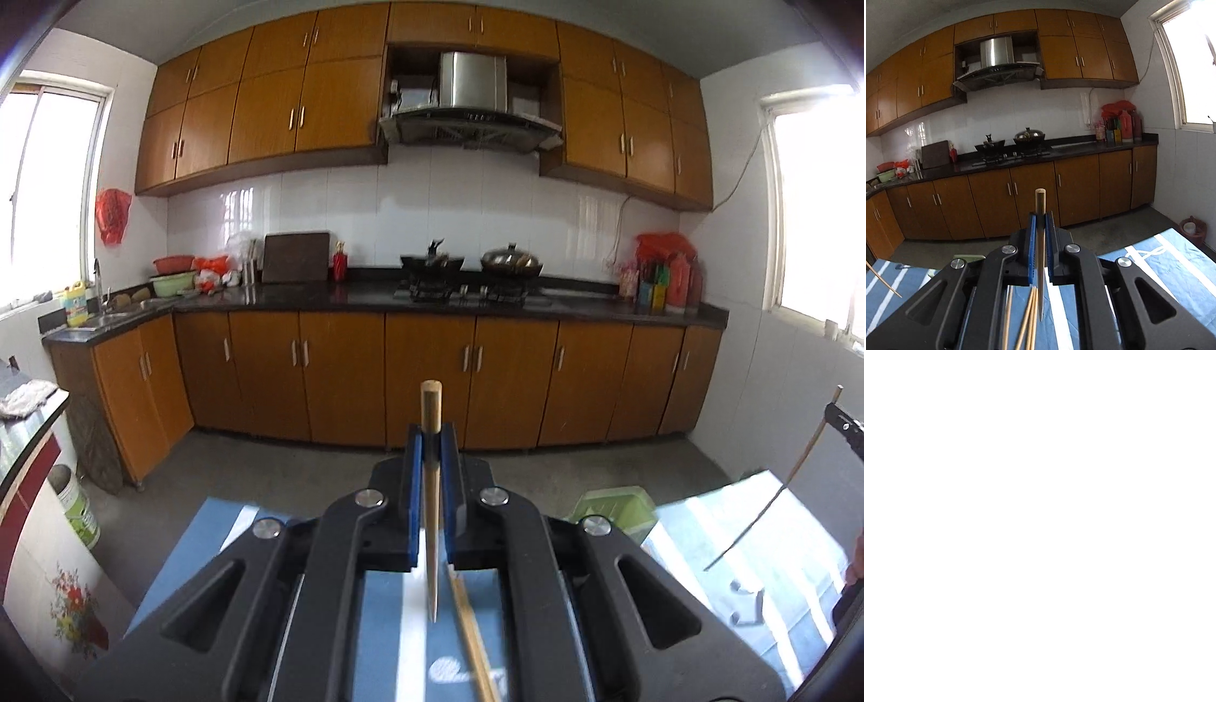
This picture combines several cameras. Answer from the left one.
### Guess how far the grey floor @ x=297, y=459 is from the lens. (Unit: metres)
Around 1.52 m.

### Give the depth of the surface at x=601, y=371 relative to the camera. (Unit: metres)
Around 1.48 m.

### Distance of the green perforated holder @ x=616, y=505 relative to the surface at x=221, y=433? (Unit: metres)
Around 1.94 m.

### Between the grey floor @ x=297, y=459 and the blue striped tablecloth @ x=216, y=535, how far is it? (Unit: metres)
Around 1.23 m.

